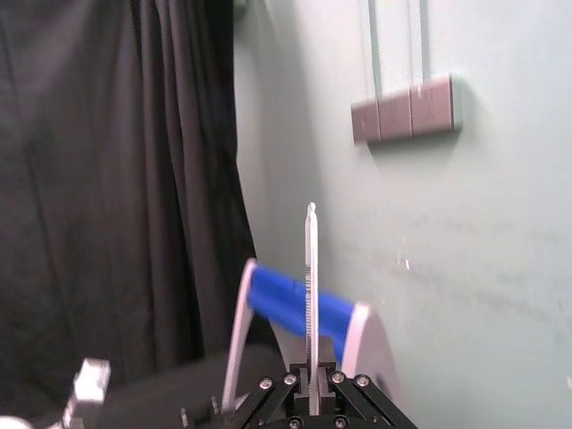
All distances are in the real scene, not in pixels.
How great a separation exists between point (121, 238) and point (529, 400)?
3.747ft

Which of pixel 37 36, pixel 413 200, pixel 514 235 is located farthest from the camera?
pixel 37 36

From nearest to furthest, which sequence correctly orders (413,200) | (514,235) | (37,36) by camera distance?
1. (514,235)
2. (413,200)
3. (37,36)

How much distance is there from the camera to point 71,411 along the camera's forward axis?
32.2cm

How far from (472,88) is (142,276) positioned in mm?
1043

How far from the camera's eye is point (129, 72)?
111.9 centimetres

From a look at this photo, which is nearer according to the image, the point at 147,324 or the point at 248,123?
the point at 147,324

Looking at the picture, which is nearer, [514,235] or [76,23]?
[514,235]

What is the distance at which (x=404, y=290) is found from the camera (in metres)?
0.827

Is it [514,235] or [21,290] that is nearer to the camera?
[514,235]

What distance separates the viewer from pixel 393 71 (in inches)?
29.67

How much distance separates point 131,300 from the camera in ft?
3.778

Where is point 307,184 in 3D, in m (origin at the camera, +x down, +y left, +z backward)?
(-0.111, -0.057, -1.099)

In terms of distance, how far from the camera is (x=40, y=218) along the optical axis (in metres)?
1.126

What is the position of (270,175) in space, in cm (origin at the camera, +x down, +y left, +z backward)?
(-16.3, 7.0, -129.1)

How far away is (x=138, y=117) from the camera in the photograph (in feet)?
3.660

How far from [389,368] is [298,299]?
0.145 metres

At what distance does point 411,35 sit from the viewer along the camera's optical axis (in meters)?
0.701

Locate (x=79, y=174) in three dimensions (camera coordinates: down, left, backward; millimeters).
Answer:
(-149, 683, -1139)

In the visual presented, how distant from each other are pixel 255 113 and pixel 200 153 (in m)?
0.396

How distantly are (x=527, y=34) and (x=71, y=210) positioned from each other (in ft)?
4.149

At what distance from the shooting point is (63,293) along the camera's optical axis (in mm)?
1163

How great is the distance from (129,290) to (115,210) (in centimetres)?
26.6
